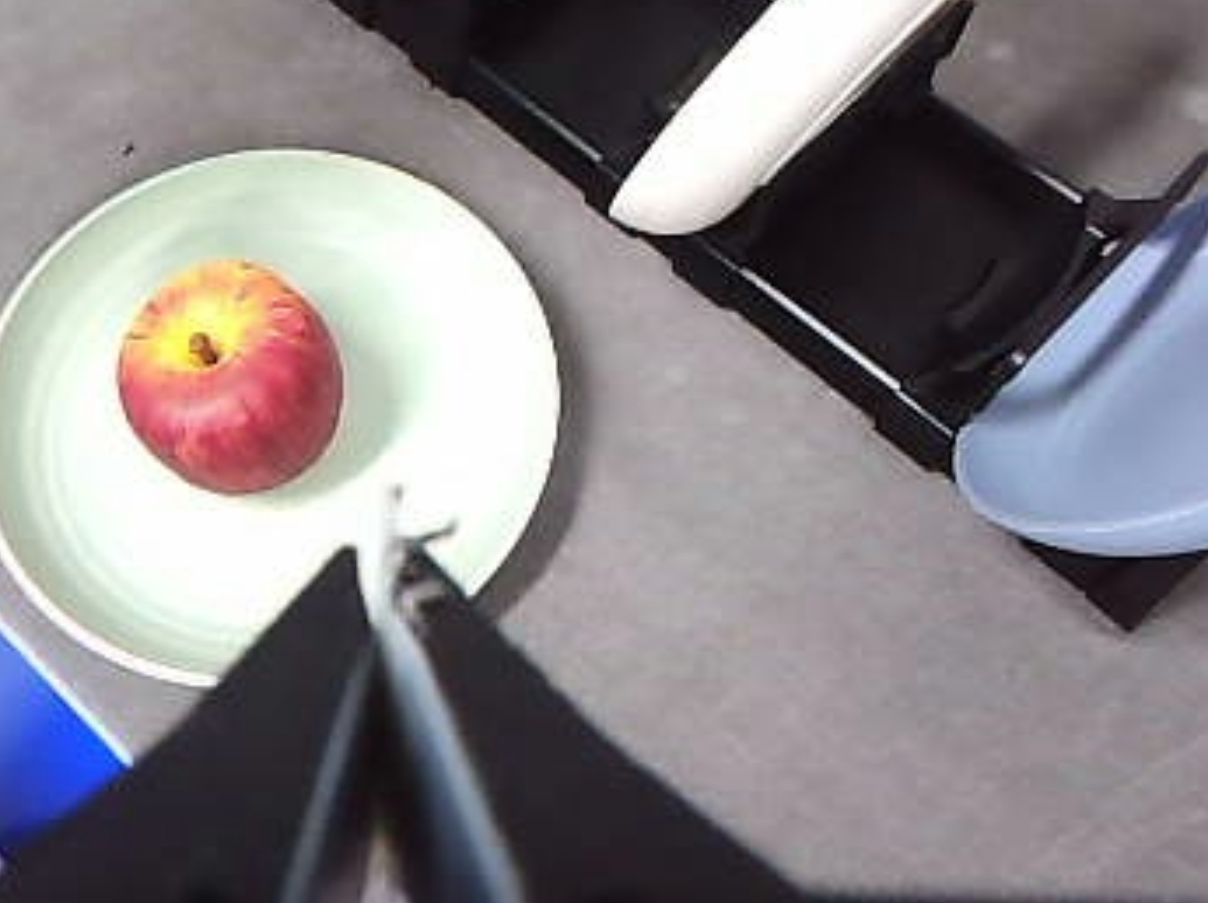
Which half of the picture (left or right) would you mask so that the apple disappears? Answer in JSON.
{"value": "left"}

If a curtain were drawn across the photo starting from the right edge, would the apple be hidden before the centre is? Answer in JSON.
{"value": "no"}

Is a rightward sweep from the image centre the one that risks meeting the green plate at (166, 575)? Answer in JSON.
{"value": "no"}

